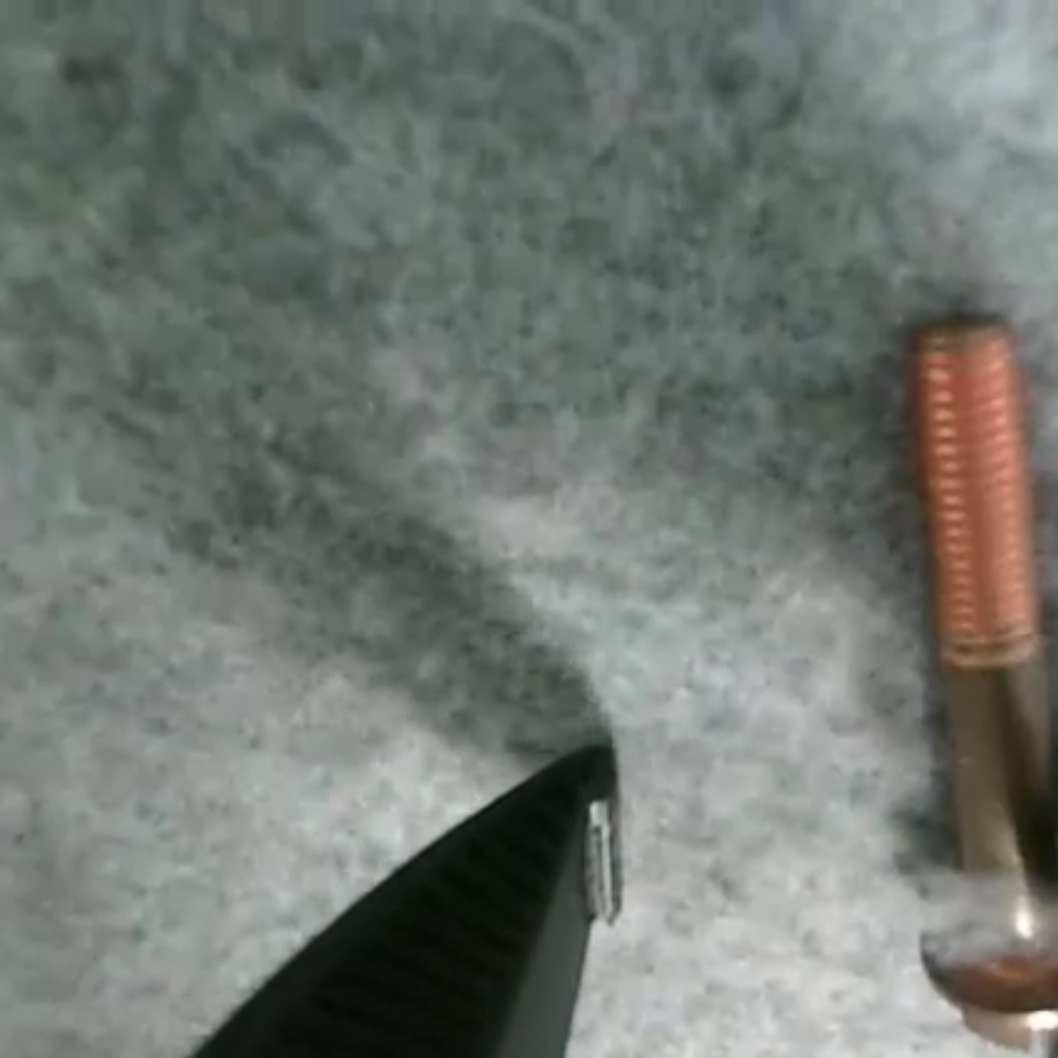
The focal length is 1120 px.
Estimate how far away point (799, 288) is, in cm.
10.1
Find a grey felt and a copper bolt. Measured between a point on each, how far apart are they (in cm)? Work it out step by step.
Grey felt: at (402, 410), depth ≈ 10.9 cm
Copper bolt: at (970, 415), depth ≈ 10.0 cm
Offset in the image plane ≈ 5.3 cm
Depth offset = 10.9 - 10.0 = 0.9 cm
Straight-line distance = √(offset in the image plane² + depth offset²) = √(5.3² + 0.9²) = 5.4 cm
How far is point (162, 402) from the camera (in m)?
0.110
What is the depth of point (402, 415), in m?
0.109
